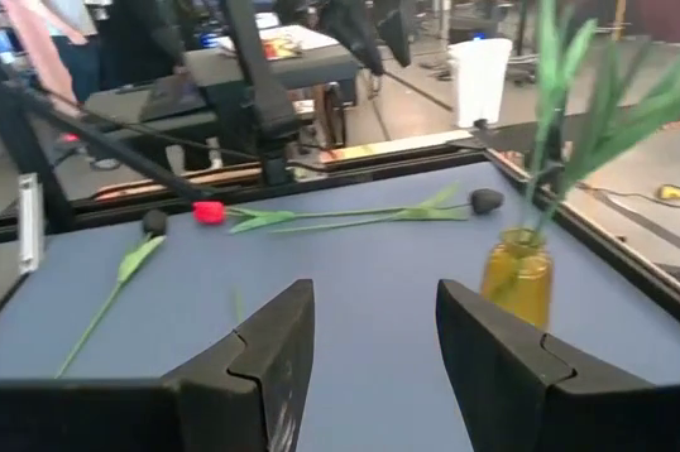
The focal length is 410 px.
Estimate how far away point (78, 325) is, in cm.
47.5
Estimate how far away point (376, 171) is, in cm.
72.0
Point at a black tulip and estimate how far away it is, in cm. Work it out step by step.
Pixel: (485, 197)
Edge pixels: (472, 206), (500, 192)
Size in the image = sqrt((500 - 472)^2 + (206 - 192)^2) = 31 px
Actual size: about 4.5 cm
Distance = focal length * actual size / size in the image = 410 * 4.5 / 31 = 59.5 cm
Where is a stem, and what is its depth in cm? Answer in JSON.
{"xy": [118, 288], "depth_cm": 52.1}
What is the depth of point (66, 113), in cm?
60.4
